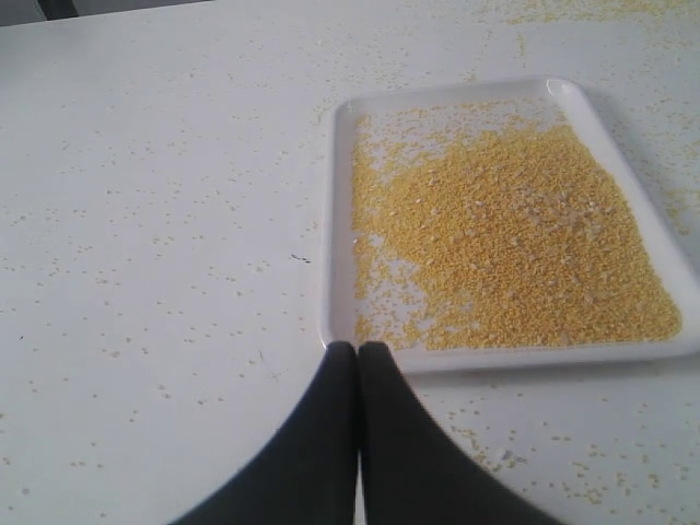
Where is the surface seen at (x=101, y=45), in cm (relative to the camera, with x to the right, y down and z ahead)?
(-27.0, -21.0, 59.3)

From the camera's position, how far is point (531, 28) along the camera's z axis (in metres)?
0.514

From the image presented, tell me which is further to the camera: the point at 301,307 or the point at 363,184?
the point at 363,184

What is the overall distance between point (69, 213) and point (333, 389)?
0.351 m

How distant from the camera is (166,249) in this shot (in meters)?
0.346

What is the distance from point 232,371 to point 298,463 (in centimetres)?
21.4

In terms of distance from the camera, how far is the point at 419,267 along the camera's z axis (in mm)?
309

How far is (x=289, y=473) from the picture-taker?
0.070 metres

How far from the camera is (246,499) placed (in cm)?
6.3

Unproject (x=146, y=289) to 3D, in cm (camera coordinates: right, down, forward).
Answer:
(-12.1, 3.0, 32.3)

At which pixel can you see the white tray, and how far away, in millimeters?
[337, 219], 345 millimeters

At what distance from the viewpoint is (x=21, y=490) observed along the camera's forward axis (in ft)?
0.800

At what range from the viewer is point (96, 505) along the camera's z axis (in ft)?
0.773

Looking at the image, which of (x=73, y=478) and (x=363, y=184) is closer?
(x=73, y=478)

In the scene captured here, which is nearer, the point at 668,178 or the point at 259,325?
the point at 259,325

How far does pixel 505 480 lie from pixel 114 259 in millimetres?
260

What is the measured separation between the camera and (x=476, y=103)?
16.77 inches

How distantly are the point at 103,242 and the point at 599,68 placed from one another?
40.8 centimetres
